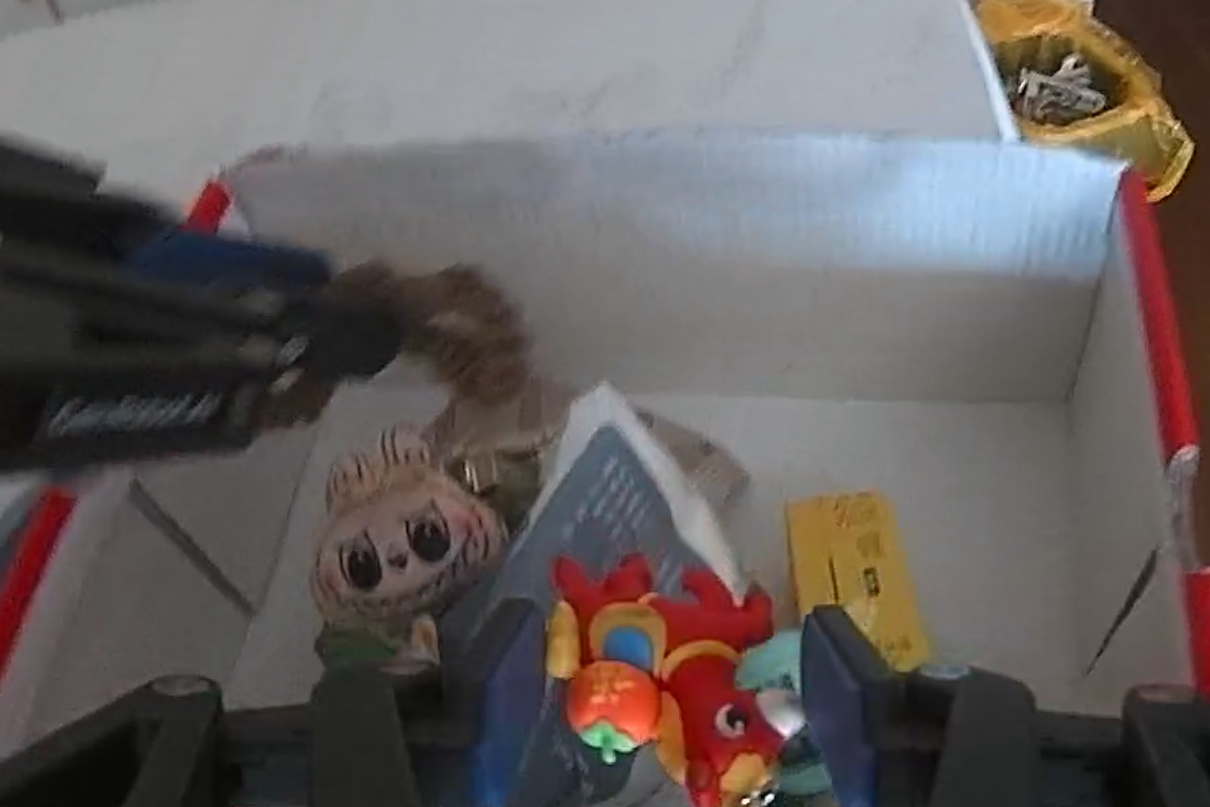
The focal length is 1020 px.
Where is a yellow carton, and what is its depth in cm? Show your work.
Pixel: (848, 557)
Edge pixels: (797, 601), (910, 569)
Size in the image = √((910 − 797)² + (601 − 569)²) = 117 px
Real size ≈ 3.1 cm
Distance from the camera = focal length × real size ÷ size in the image = 1020 × 3.1 ÷ 117 = 27.0 cm
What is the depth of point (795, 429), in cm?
33.8
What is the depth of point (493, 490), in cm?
27.0
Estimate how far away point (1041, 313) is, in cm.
29.7
